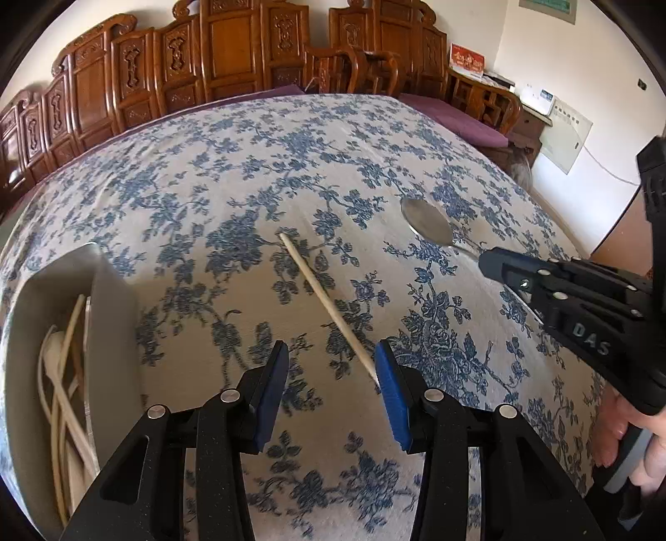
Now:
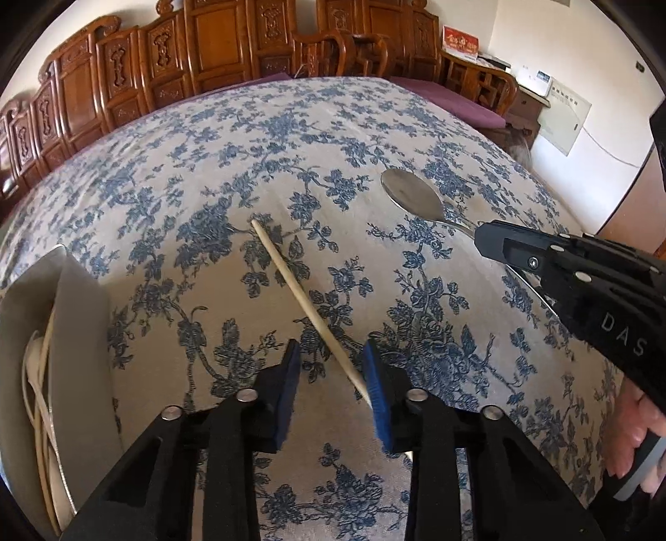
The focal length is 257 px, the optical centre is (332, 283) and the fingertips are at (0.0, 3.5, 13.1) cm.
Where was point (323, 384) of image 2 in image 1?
[348, 380]
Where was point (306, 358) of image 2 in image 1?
[333, 358]
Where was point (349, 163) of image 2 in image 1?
[366, 184]
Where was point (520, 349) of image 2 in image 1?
[515, 355]
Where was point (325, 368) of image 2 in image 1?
[350, 367]
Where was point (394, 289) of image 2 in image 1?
[408, 301]
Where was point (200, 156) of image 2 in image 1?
[223, 167]
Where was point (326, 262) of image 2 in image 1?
[348, 275]
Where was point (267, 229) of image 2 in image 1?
[295, 243]
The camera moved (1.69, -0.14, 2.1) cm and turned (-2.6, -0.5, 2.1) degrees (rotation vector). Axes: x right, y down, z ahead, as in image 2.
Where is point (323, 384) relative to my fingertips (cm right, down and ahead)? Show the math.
In image 1: (348, 380)
Lens distortion: small
Without the rotation = (348, 380) rotated by (2.6, 0.5, -2.1) degrees = (353, 366)
Disparity in x = 353 - 323 = 30 px
Pixels from centre = 353 - 332 = 21 px
Depth = (focal length · move right - pixels from centre · move ahead) / disparity = (257 · 1.69 - 21 · 2.1) / 30 = (434.33 - 44.1) / 30 = 390.23 / 30 = 13.0 cm
Right of the camera ≈ -0.5 cm
Down from the camera ≈ 5.4 cm
From the fingertips = (right, down, depth) - fingertips = (-0.5, 5.4, 13.0) - (0.0, 3.5, 13.1) = (-0.5, 1.9, -0.1) cm
Would closing now pinch that exact spot? no
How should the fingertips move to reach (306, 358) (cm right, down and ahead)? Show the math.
In image 1: (333, 358)
Lens distortion: small
Without the rotation = (333, 358) rotated by (2.6, 0.5, -2.1) degrees = (338, 345)
Disparity in x = 338 - 306 = 32 px
Pixels from centre = 338 - 332 = 6 px
Depth = (focal length · move right - pixels from centre · move ahead) / disparity = (257 · 1.69 - 6 · 2.1) / 32 = (434.33 - 12.6) / 32 = 421.73 / 32 = 13.2 cm
Right of the camera ≈ -1.4 cm
Down from the camera ≈ 4.0 cm
From the fingertips = (right, down, depth) - fingertips = (-1.4, 4.0, 13.2) - (0.0, 3.5, 13.1) = (-1.4, 0.5, 0.1) cm
Would closing now pinch that exact spot? yes
